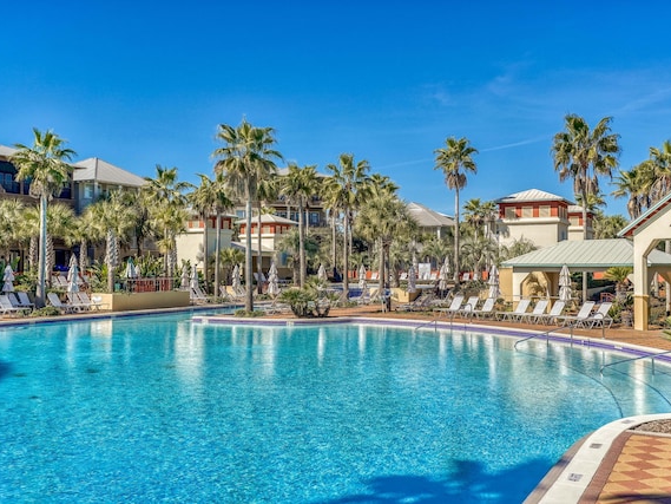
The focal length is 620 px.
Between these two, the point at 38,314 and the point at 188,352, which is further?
the point at 38,314

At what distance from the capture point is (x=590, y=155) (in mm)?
32208

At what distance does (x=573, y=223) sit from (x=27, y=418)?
4980cm

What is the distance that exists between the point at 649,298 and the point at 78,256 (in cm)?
4425

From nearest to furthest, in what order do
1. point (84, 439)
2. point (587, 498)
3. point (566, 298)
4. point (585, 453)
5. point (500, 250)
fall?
1. point (587, 498)
2. point (585, 453)
3. point (84, 439)
4. point (566, 298)
5. point (500, 250)

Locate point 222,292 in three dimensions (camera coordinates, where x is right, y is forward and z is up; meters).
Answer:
(-6.72, 37.05, -2.38)

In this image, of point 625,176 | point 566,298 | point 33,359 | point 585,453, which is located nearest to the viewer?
point 585,453

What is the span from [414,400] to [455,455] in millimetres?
3227

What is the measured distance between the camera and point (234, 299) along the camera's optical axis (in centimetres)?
3656

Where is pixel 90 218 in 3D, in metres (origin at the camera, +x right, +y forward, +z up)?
(-15.53, 39.66, 2.09)

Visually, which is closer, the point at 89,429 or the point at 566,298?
the point at 89,429

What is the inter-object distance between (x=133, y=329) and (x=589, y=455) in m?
19.6

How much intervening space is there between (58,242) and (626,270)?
4216cm

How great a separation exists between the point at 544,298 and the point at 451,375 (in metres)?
12.9

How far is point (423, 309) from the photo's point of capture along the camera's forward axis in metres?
28.8

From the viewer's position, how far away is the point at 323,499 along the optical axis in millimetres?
7133

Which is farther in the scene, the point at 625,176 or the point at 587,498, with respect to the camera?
the point at 625,176

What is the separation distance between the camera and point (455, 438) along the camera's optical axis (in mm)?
9372

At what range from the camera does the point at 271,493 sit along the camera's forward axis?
24.0 feet

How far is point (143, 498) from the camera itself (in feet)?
23.6

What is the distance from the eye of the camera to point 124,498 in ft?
23.6

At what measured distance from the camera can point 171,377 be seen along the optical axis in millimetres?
14360

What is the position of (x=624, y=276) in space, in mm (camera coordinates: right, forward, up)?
(13224, 28162, -1133)
